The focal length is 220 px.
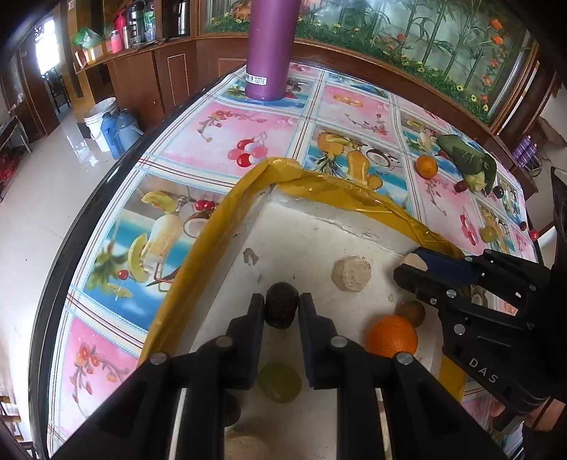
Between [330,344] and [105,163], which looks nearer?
[330,344]

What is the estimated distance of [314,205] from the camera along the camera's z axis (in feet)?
0.512

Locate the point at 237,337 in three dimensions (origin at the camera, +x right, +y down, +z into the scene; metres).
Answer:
(-0.017, 0.037, 0.079)

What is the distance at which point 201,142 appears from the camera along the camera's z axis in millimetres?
206

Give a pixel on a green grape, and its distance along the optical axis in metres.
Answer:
(279, 382), 0.101 metres

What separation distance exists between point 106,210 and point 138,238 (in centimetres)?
5.3

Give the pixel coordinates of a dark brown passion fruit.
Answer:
(281,303)

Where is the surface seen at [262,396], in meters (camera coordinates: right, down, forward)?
(-0.011, 0.094, 0.111)

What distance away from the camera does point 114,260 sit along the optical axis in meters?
0.136

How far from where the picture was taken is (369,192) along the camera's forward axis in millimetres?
139

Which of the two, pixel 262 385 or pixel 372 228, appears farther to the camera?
pixel 372 228

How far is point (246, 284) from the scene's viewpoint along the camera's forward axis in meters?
0.141

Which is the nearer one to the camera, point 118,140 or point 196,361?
point 196,361

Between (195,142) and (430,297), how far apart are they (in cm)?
25.3

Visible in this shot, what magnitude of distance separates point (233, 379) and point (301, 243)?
0.113 metres

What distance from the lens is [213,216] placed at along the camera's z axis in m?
0.109

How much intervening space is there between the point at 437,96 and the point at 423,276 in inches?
47.61

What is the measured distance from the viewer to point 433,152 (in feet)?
0.908

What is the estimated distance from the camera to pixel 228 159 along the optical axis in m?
0.200

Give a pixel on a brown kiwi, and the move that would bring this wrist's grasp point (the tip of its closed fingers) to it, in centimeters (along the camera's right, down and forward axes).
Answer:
[411, 311], offset (9.3, 1.3, -0.2)

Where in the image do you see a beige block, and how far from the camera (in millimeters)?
(351,274), 137 millimeters
